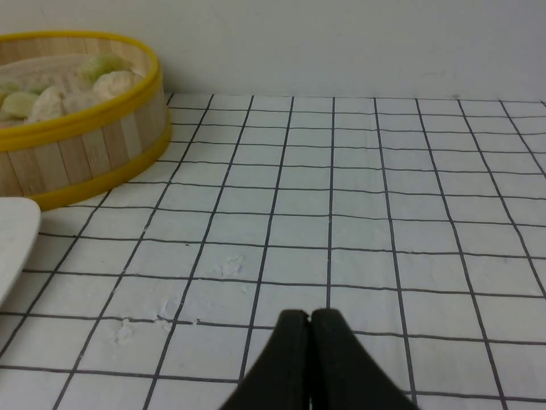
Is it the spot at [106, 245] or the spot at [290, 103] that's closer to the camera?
spot at [106, 245]
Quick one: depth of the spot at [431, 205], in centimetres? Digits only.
43.6
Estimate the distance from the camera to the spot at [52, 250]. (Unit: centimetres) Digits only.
40.1
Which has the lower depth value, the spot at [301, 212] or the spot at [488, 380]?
spot at [488, 380]
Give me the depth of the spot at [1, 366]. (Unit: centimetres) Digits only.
31.4
